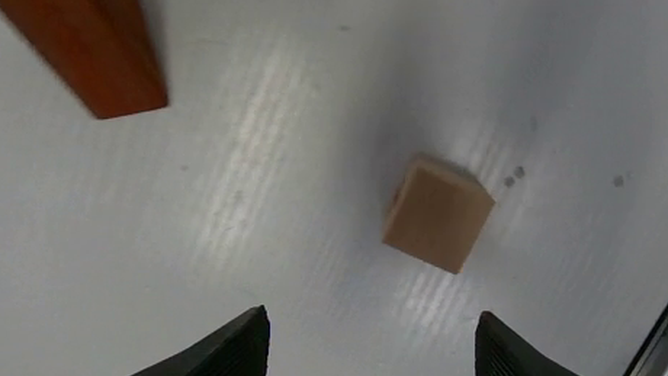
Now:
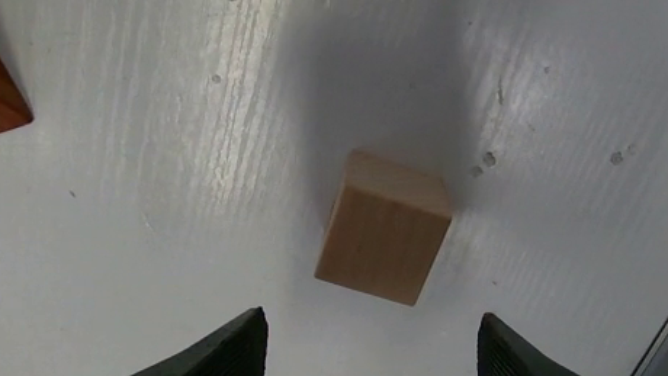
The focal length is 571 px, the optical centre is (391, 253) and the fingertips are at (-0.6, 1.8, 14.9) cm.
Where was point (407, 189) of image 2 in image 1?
[461, 180]
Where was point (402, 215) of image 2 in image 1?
[459, 196]
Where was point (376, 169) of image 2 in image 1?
[436, 165]
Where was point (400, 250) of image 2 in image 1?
[453, 224]
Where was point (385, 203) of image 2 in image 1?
[446, 185]
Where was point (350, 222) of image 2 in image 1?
[418, 196]
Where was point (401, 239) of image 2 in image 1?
[455, 215]
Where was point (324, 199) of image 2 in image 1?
[389, 189]
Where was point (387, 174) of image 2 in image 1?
[444, 170]
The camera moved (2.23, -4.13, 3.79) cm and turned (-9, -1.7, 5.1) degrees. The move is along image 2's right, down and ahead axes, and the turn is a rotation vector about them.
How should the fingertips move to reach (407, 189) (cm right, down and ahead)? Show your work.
In image 1: (461, 180)
Lens distortion: small
Without the rotation = (461, 180) rotated by (9, 1.7, -5.1) degrees = (470, 79)
Disparity in y = 79 - 189 = -110 px
Pixels from centre = 79 - 253 = -174 px
Depth = (focal length * move down - pixels from centre * move ahead) / disparity = (571 * (-4.13) - (-174) * 3.79) / (-110) = (-2358.23 - (-659.46)) / (-110) = -1698.77 / (-110) = 15.4 cm
Right of the camera = (x - centre x) * depth / focal length = (407 - 391) * 15.4 / 571 = 0.4 cm
Down from the camera = (y - centre y) * depth / focal length = (189 - 253) * 15.4 / 571 = -1.7 cm
From the fingertips = (right, down, depth) - fingertips = (0.4, -1.7, 15.4) - (-0.6, 1.8, 14.9) = (1.0, -3.5, 0.5) cm
Between the fingers? no
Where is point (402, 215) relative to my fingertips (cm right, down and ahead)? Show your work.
In image 1: (459, 196)
Lens distortion: small
Without the rotation = (459, 196) rotated by (9, 1.7, -5.1) degrees = (469, 96)
Disparity in y = 96 - 215 = -119 px
Pixels from centre = 96 - 253 = -157 px
Depth = (focal length * move down - pixels from centre * move ahead) / disparity = (571 * (-4.13) - (-157) * 3.79) / (-119) = (-2358.23 - (-595.03)) / (-119) = -1763.2 / (-119) = 14.8 cm
Right of the camera = (x - centre x) * depth / focal length = (402 - 391) * 14.8 / 571 = 0.3 cm
Down from the camera = (y - centre y) * depth / focal length = (215 - 253) * 14.8 / 571 = -1.0 cm
From the fingertips = (right, down, depth) - fingertips = (0.3, -1.0, 14.8) - (-0.6, 1.8, 14.9) = (0.9, -2.8, -0.1) cm
Between the fingers? no
